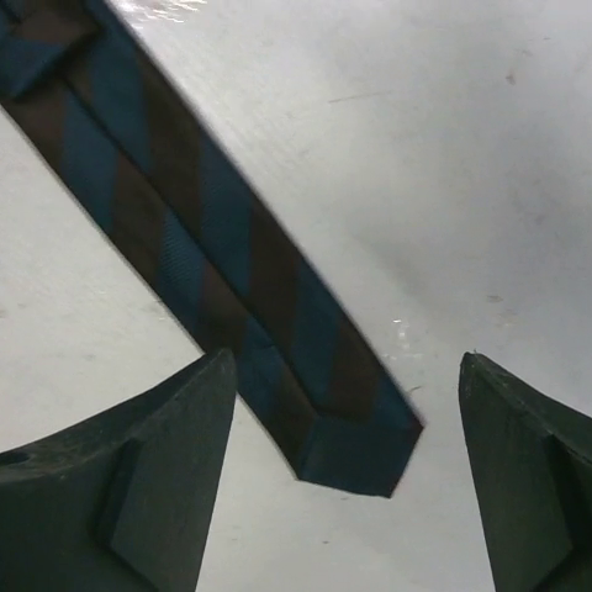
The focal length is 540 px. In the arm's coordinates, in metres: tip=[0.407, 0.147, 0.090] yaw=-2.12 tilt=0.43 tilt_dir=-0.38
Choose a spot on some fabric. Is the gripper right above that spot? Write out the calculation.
Fabric: at (53, 54)
Where the gripper would land: (362, 256)
Gap right in the picture ≈ -0.110 m
Gap up in the picture ≈ 0.076 m
Picture right, in the arm's axes = (cos(yaw), sin(yaw)) = (cos(-2.12), sin(-2.12)) = (-0.522, -0.853)
Picture up, in the arm's axes = (-sin(yaw), cos(yaw)) = (0.853, -0.522)
Move = gap right × picture right + gap up × picture up = -0.110 × (-0.522, -0.853) + 0.076 × (0.853, -0.522) = (0.122, 0.054) m
New position = tip + move = (0.407, 0.147) + (0.122, 0.054) = (0.529, 0.201) m
Length of the move = √(0.122² + 0.054²) = 0.133 m
Lined up (within 0.02 m)? 0.133 ≥ 0.02, so no
